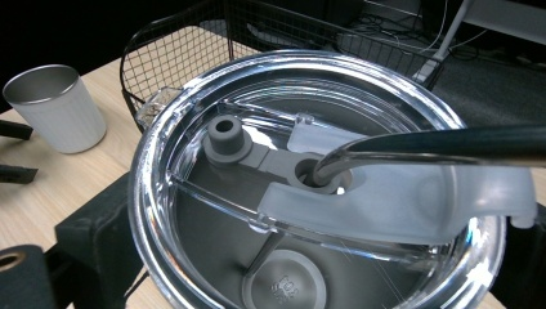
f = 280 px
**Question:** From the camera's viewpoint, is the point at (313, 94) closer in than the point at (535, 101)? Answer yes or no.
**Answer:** yes

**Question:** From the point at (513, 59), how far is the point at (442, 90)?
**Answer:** ~2.2 feet

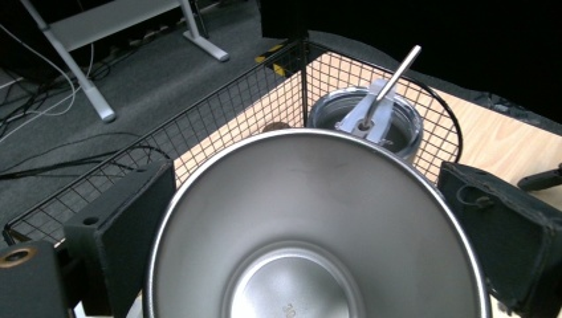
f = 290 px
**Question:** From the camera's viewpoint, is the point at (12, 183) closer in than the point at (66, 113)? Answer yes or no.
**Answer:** yes

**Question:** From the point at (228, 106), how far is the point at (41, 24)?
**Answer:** ~3.1 feet

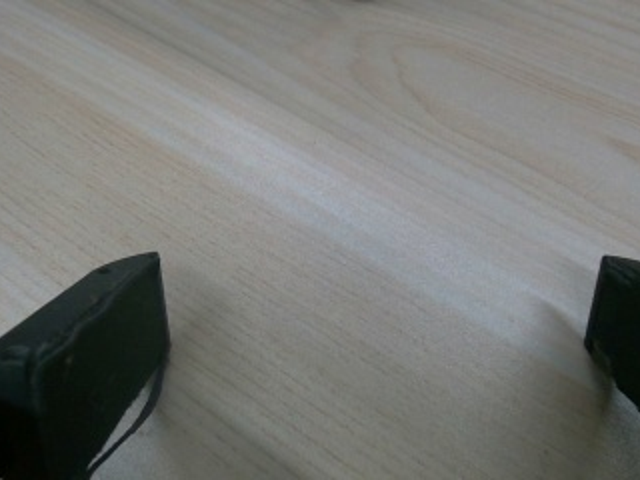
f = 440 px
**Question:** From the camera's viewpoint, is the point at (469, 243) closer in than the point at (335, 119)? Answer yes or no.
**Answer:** yes

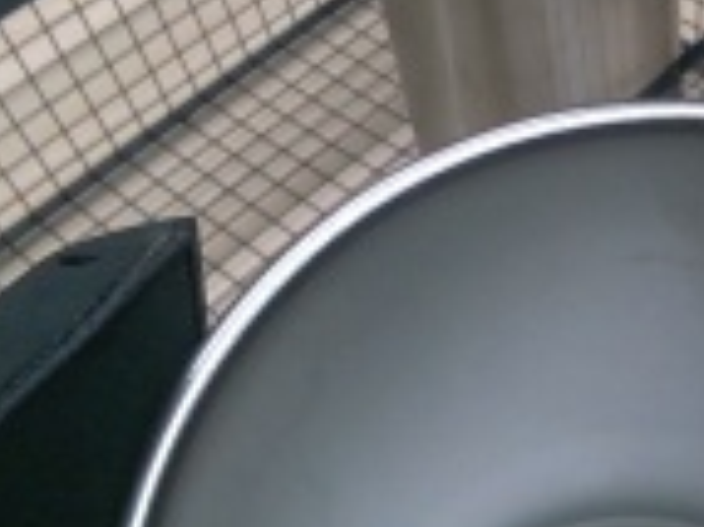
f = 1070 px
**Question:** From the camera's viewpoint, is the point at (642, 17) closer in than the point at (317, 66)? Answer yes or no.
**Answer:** yes

